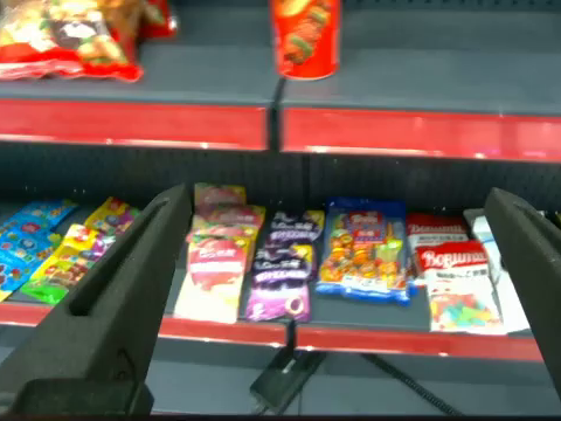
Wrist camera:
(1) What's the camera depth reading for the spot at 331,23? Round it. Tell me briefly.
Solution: Depth: 37 cm.
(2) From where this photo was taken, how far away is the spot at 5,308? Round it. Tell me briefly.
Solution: Looks like 76 cm.
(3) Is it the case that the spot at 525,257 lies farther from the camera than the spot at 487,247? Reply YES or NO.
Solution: NO.
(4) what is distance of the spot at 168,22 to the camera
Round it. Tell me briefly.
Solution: 52 cm from the camera.
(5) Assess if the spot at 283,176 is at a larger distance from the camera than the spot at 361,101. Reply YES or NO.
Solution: YES.
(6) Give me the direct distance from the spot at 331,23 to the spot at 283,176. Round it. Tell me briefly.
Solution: Just about 45 cm.
